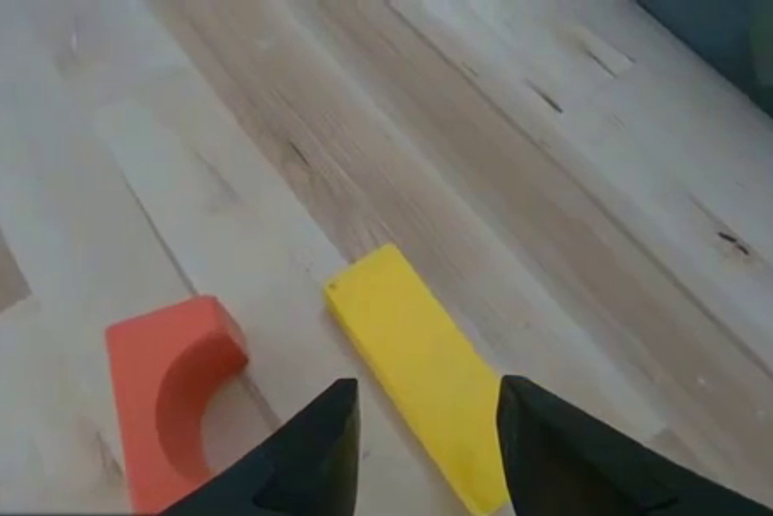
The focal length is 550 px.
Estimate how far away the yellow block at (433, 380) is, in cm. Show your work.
Physical size ≈ 2.5 cm
Endpoints: (396, 406), (475, 353)
Size in the image = sqrt((475 - 396)^2 + (406 - 353)^2) = 95 px
Distance = focal length * physical size / size in the image = 550 * 2.5 / 95 = 14.5 cm
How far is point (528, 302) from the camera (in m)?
0.165
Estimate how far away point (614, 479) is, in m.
0.065
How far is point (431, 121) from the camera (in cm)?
19.1
